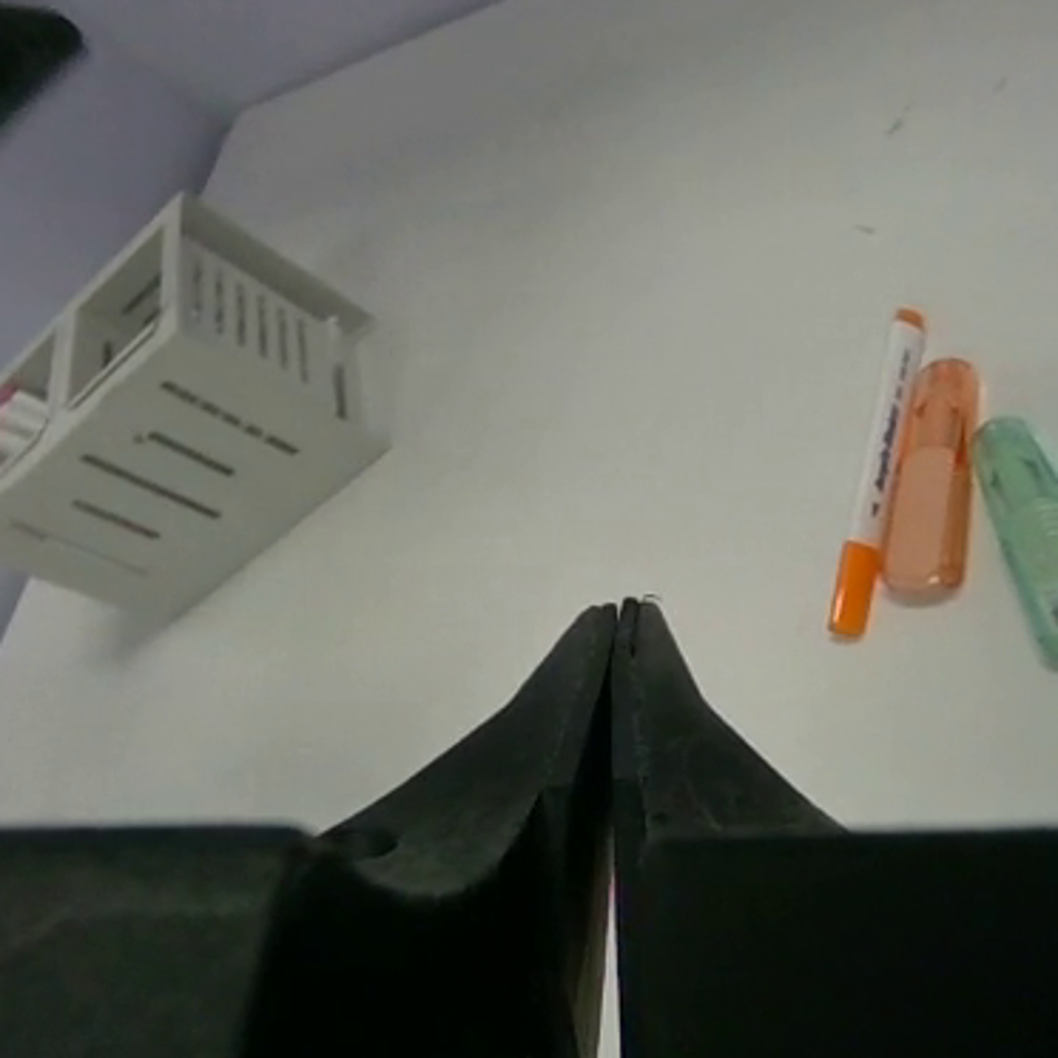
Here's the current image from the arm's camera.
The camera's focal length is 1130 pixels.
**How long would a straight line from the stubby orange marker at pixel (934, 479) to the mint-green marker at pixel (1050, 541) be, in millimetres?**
47 mm

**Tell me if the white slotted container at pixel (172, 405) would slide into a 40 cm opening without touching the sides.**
yes

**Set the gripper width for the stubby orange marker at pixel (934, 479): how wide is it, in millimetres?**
24 mm

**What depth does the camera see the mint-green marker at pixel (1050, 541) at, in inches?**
13.0 in

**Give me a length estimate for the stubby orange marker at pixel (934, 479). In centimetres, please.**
8.5 cm

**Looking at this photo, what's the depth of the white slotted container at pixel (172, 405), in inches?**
21.1 in

